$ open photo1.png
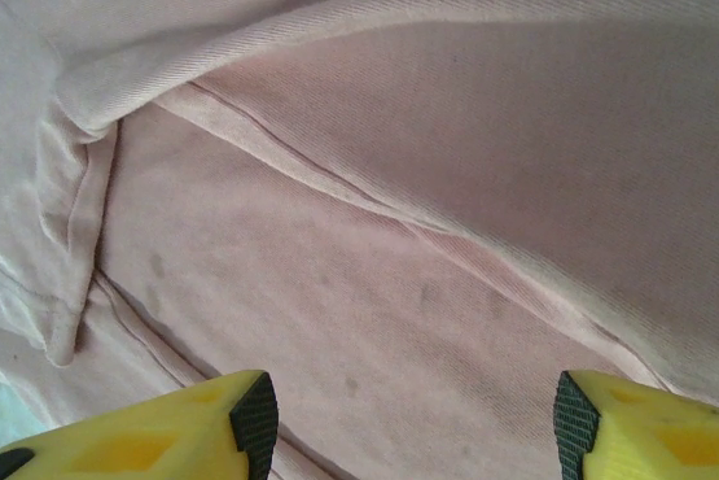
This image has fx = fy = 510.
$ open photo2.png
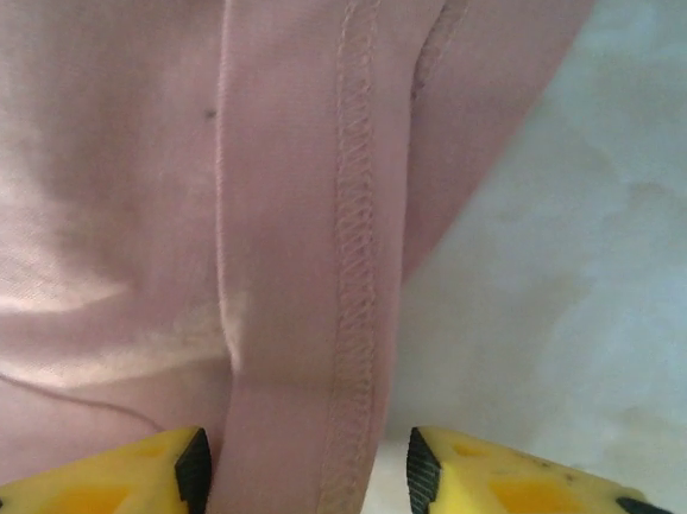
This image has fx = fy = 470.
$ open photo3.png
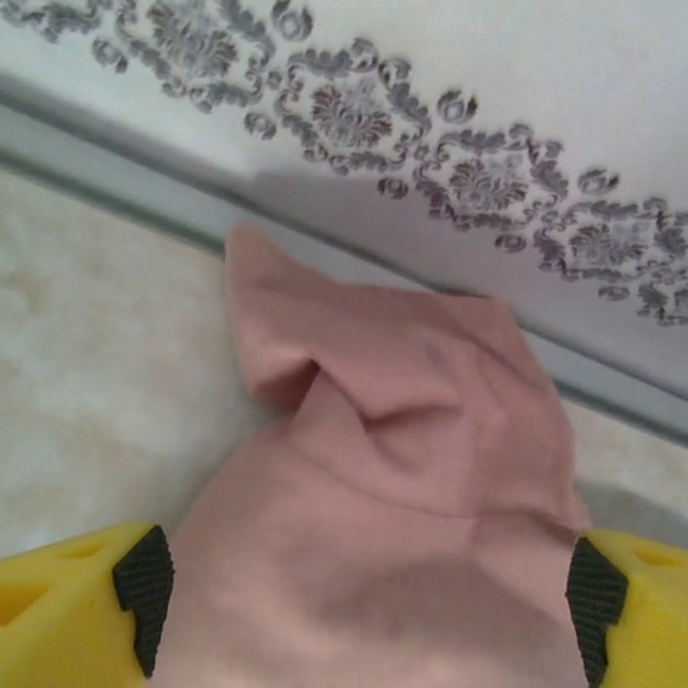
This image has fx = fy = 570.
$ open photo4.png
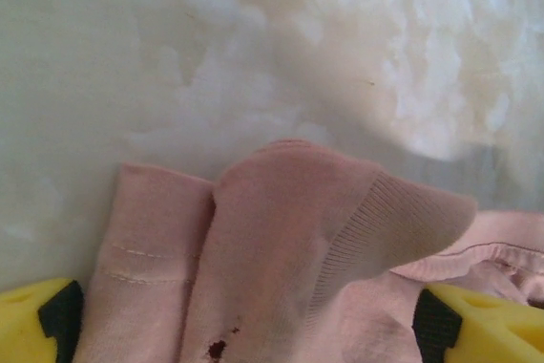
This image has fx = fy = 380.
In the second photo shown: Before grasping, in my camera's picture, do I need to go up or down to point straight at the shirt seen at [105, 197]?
Up.
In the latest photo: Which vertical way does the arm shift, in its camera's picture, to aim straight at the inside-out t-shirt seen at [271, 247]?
Up.
